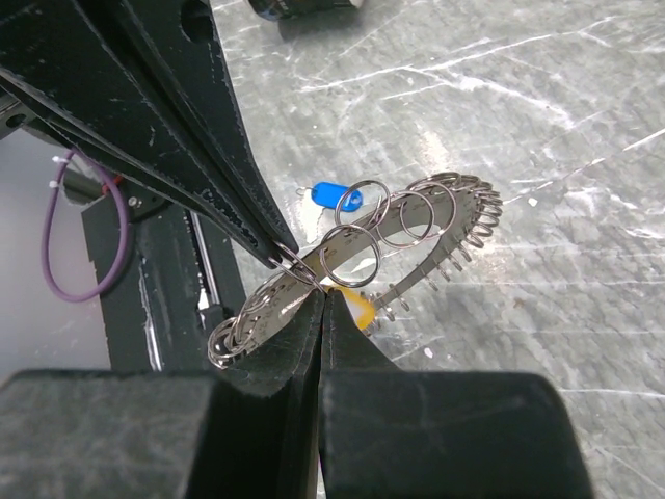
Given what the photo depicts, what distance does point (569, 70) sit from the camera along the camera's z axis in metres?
0.335

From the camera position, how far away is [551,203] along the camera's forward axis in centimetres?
31.3

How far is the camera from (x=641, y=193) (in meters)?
0.295

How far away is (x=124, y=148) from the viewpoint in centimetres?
9.3

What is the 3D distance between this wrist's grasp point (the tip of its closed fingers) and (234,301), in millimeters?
250

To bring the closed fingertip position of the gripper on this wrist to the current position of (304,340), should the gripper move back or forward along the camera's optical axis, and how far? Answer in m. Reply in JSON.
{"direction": "back", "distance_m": 0.054}

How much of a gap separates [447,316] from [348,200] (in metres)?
0.130

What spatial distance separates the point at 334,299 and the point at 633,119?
1.021 feet

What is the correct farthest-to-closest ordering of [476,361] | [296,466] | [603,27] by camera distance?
[603,27] → [476,361] → [296,466]

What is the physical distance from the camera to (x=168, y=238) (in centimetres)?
41.5

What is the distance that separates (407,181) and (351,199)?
0.051 m

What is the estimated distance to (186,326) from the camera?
0.383m

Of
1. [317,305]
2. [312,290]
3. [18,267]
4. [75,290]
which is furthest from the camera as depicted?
[18,267]

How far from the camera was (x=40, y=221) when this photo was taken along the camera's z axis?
479 mm

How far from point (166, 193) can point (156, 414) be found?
0.122 meters

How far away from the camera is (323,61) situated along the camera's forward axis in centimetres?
41.4

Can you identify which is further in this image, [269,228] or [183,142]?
[269,228]

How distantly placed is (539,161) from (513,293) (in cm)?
10.9

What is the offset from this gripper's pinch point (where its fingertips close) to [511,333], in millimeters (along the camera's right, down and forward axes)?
(131, 44, 149)

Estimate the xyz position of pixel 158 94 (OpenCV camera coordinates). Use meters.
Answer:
(-0.042, -0.035, 0.093)

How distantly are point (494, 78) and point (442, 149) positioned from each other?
0.078 metres

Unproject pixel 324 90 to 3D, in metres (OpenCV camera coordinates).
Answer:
(-0.015, -0.156, 0.405)

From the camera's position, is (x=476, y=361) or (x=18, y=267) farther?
(x=18, y=267)

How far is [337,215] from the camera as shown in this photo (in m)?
0.334

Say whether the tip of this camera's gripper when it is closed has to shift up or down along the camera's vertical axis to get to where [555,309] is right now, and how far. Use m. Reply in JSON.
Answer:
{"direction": "down", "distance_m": 0.026}

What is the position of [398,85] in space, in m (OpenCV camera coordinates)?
(0.054, -0.151, 0.380)
